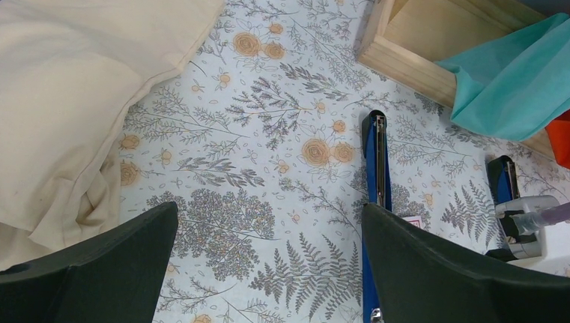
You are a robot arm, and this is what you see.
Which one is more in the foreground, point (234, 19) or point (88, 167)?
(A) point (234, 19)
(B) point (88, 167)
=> B
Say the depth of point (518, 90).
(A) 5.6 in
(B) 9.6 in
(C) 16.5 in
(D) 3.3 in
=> C
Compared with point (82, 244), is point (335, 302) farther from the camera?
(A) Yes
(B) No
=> A
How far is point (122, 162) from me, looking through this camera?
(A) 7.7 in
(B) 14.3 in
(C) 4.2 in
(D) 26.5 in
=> B
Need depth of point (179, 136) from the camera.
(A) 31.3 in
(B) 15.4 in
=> B
